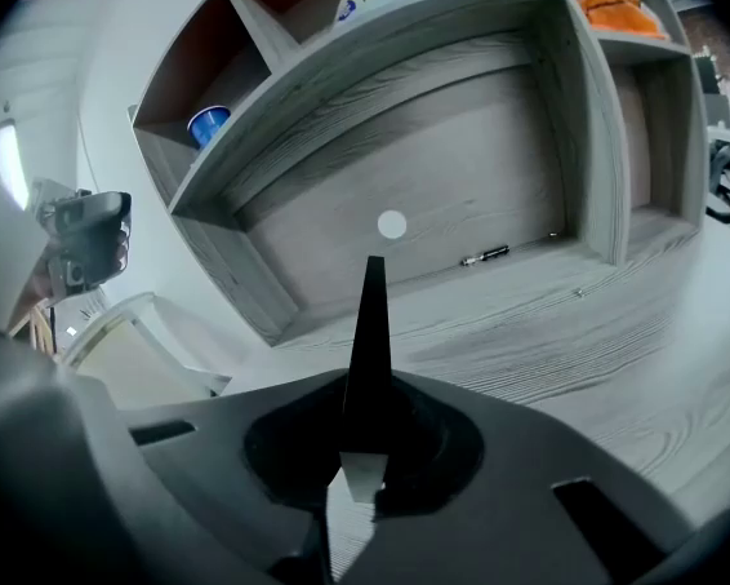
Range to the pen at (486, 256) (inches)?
Roughly 11.9 in.
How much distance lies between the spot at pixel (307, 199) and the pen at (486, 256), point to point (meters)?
Roughly 0.338 m in a straight line.
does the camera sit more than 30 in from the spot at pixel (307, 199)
no
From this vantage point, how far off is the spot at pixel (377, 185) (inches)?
11.3 in or so.
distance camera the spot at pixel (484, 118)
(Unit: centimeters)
The spot at pixel (484, 118) sits about 18.5 cm away.
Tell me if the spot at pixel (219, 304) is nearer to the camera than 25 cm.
no
